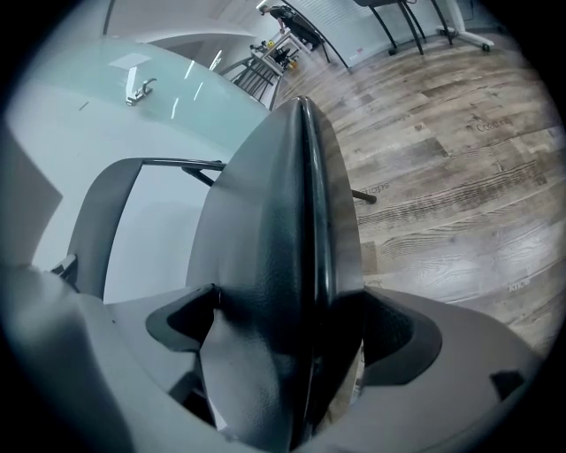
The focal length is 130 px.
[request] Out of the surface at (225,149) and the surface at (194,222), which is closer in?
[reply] surface at (194,222)
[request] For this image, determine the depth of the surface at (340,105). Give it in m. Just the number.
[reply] 0.628
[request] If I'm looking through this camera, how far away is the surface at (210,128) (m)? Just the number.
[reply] 0.638
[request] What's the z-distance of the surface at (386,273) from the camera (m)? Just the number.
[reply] 0.318
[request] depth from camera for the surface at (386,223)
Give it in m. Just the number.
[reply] 0.355
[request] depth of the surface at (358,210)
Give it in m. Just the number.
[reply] 0.436
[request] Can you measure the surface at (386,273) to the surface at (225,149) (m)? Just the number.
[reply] 1.074
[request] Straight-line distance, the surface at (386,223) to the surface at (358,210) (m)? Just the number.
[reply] 0.109
